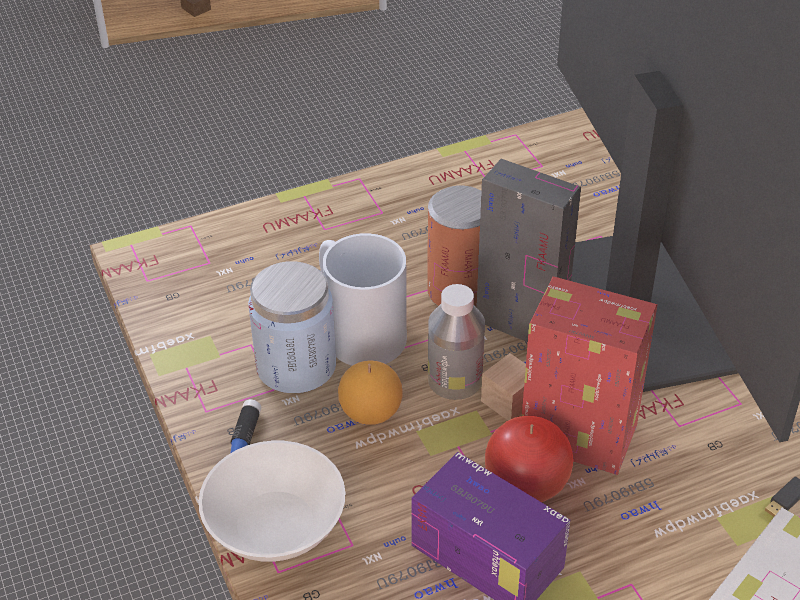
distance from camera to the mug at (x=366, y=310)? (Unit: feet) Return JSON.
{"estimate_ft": 4.3}

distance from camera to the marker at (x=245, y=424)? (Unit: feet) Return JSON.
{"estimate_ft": 4.2}

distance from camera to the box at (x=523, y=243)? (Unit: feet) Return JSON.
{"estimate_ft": 4.2}

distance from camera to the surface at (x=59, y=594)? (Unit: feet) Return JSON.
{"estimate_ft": 6.2}

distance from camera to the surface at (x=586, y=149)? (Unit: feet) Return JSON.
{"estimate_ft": 5.3}

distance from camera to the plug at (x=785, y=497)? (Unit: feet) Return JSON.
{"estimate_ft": 4.0}

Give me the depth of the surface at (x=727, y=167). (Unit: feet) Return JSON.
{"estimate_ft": 3.7}

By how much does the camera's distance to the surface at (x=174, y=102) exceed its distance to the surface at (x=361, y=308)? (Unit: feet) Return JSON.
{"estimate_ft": 4.7}

